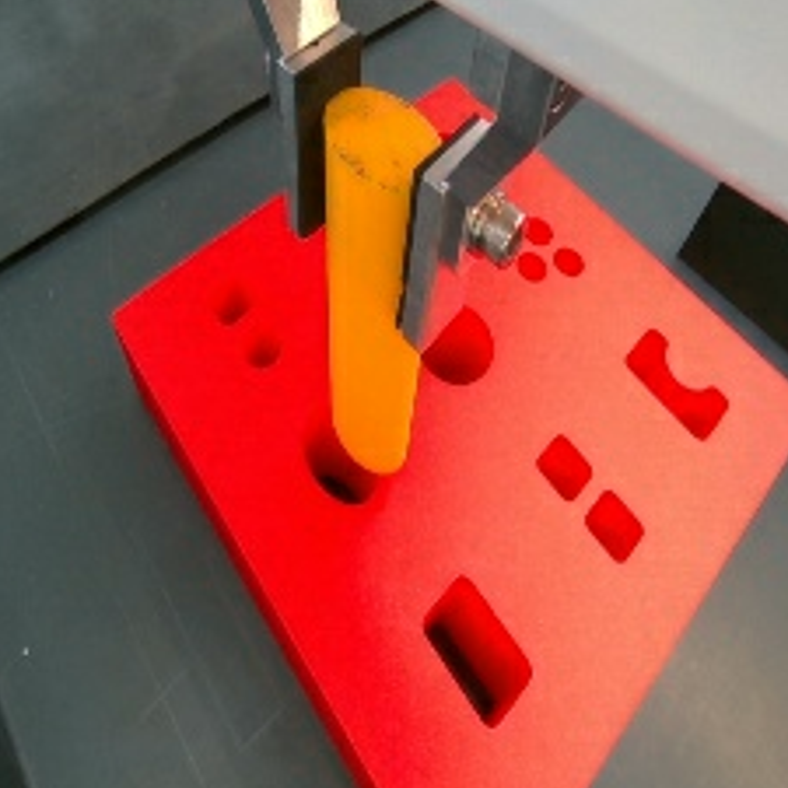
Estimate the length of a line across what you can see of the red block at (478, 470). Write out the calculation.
Real span ≈ 23.6 cm
Endpoints: (258, 594), (729, 331)
Span in pixels = √((729 - 258)² + (594 - 331)²) = 539 px
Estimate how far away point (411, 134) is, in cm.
13.3
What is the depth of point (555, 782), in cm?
17.8
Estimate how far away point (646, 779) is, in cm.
22.4
